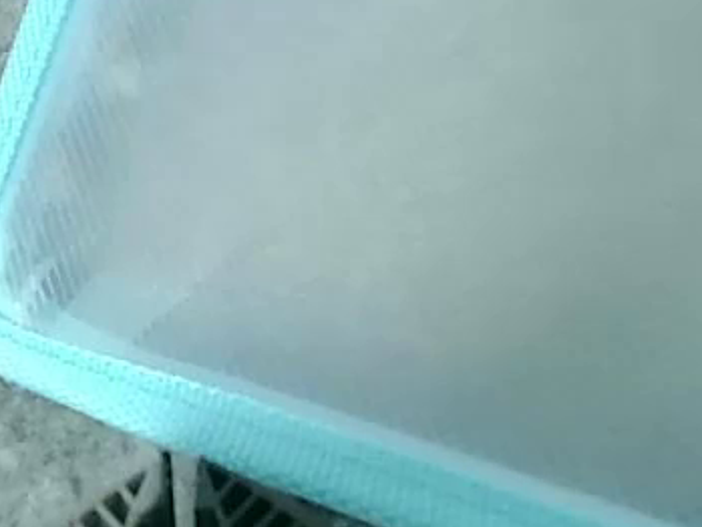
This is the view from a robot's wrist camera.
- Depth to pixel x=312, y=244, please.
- 15.5cm
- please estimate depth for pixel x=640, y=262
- 14.3cm
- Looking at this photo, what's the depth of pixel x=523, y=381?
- 14.1cm
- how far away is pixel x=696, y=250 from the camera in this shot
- 14.1cm
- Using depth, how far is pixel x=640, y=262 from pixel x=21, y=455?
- 10.9cm
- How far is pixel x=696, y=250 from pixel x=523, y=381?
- 3.1cm
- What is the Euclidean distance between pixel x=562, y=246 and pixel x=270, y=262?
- 4.7cm
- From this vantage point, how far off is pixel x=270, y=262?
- 15.5cm
